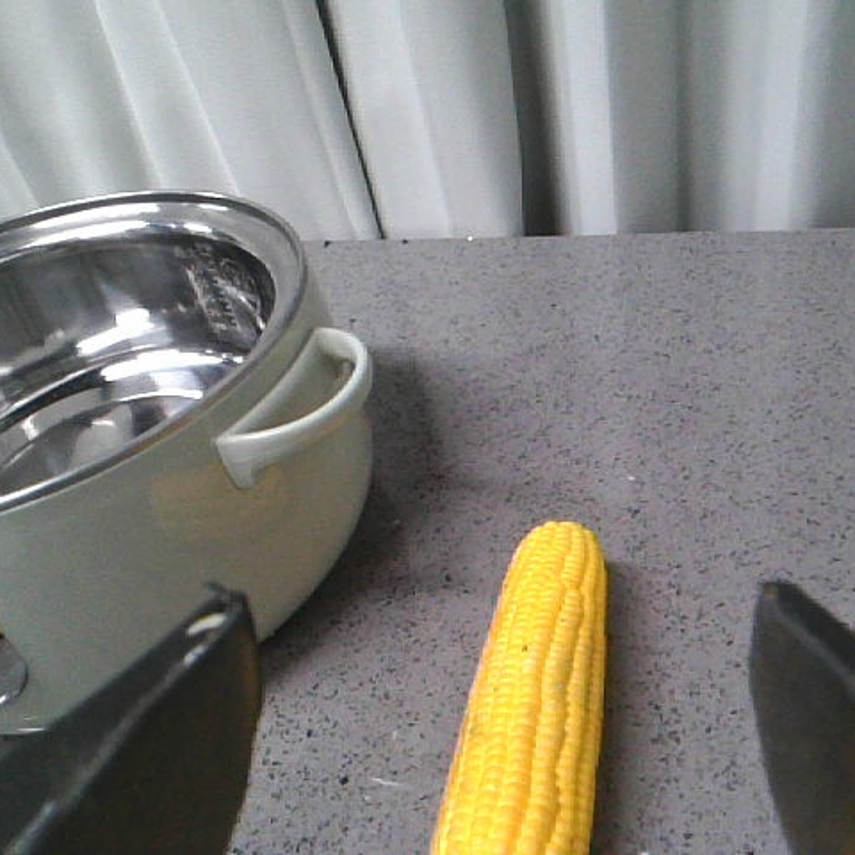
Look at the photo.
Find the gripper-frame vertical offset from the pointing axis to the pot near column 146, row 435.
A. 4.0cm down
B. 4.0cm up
A
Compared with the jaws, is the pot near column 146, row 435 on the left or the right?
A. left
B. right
A
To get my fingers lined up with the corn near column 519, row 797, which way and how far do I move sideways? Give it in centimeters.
0.7cm to the right
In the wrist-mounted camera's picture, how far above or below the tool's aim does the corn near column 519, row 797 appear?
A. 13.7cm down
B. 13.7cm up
A
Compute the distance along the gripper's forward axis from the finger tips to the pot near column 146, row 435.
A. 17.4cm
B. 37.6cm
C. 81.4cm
A
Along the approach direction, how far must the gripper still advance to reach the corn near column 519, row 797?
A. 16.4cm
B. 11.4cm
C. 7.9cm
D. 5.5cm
B
